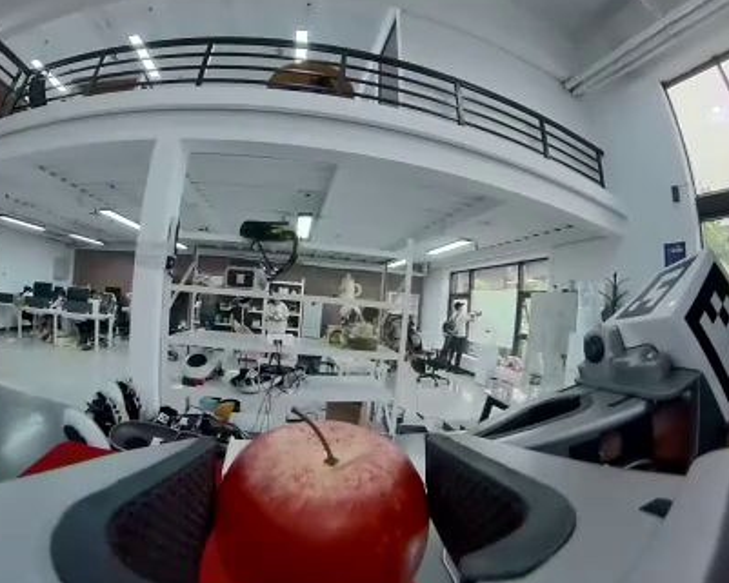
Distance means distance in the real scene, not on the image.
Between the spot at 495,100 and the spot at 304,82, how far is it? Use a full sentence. Measured in 3D, the distance from the spot at 304,82 to the spot at 495,100 is 2303 mm.
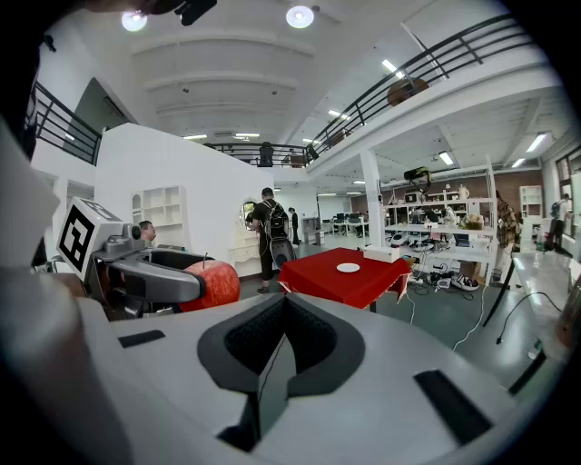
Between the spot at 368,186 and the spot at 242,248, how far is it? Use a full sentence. Measured in 3D, the distance from the spot at 242,248 to the spot at 368,186 is 2713 mm.
